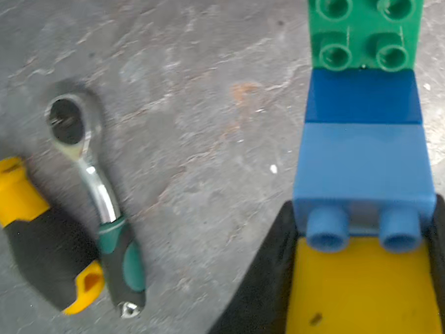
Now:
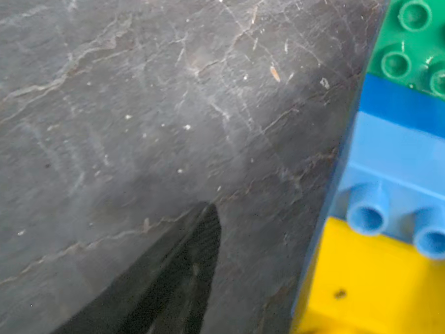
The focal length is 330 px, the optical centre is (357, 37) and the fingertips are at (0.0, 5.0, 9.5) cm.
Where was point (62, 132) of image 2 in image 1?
[295, 109]
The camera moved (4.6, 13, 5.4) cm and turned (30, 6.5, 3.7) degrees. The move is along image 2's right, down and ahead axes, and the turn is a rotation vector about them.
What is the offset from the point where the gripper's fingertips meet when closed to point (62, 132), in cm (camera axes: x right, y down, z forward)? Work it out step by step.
Same point in image 1: (295, 109)
Lens distortion: small
Without the rotation = (295, 109) rotated by (-30, -6.5, -3.7) degrees = (240, 353)
Parallax in y = 353 - 132 = 221 px
Pixels from centre = 353 - 37 = 316 px
Depth = (focal length * move down - pixels from centre * move ahead) / parallax = (330 * 13 - 316 * 5.4) / 221 = (4290 - 1706.4) / 221 = 2583.6 / 221 = 11.7 cm
Right of the camera ~ -10.5 cm
Down from the camera ~ 3.1 cm
From the fingertips = (right, down, depth) - fingertips = (-10.5, 3.1, 11.7) - (0.0, 5.0, 9.5) = (-10.5, -1.9, 2.2) cm
Would the fingertips close on that exact spot? no
